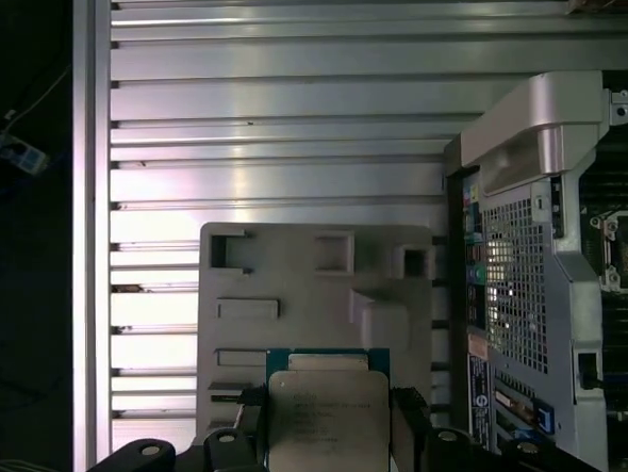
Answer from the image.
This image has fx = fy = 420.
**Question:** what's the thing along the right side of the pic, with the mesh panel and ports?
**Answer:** a desktop computer case

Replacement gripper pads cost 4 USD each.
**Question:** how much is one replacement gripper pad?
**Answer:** 4 USD

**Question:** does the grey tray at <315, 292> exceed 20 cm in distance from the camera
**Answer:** Yep

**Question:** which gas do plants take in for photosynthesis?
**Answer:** carbon dioxide

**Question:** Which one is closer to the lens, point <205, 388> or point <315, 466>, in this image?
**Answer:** Point <315, 466>

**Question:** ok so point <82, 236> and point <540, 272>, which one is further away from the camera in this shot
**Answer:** Point <82, 236>

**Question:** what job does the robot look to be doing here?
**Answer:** It seems to be handling a processor chip, probably for assembling or taking apart a computer.

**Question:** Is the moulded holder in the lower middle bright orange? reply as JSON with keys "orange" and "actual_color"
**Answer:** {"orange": false, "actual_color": "grey"}

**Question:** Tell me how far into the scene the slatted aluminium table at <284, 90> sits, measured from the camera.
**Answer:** 41.0 cm

